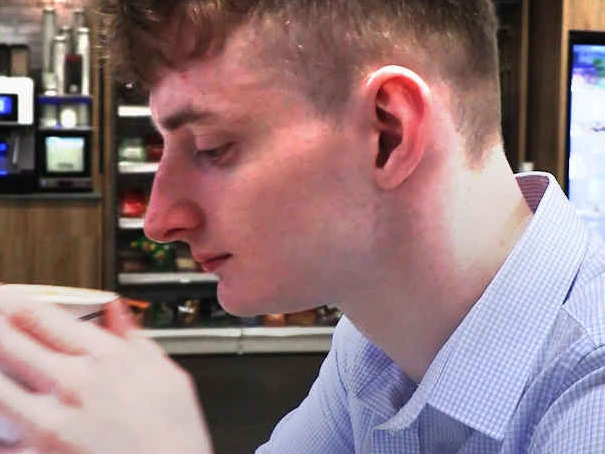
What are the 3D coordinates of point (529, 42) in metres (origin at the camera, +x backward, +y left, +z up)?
(-6.02, -1.76, 1.43)

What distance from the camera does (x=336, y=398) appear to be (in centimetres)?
127

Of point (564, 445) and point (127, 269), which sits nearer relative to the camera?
point (564, 445)

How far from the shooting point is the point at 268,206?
0.86 m

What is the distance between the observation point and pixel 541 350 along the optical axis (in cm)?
87

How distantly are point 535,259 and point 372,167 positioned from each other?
23cm

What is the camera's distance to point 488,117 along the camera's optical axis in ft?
3.25

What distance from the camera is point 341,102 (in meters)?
0.87

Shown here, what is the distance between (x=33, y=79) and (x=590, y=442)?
18.2 ft

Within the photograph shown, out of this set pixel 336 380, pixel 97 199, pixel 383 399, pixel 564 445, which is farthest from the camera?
pixel 97 199

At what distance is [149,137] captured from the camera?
5.79m

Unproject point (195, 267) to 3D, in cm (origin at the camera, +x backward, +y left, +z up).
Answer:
(-579, 79, -30)

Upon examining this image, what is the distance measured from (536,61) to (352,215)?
548cm

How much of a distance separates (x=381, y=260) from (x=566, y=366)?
24 cm

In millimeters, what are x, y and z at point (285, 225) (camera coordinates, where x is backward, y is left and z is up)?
(-865, 19, 2)

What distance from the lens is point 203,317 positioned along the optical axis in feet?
19.2

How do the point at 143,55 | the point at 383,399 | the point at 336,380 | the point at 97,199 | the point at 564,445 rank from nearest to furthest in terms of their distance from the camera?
the point at 564,445 → the point at 143,55 → the point at 383,399 → the point at 336,380 → the point at 97,199

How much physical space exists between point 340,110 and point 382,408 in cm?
43

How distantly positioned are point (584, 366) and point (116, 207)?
16.6 ft

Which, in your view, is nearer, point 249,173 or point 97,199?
point 249,173

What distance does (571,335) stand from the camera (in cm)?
84

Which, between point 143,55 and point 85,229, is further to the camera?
point 85,229

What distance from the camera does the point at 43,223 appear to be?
5285 mm
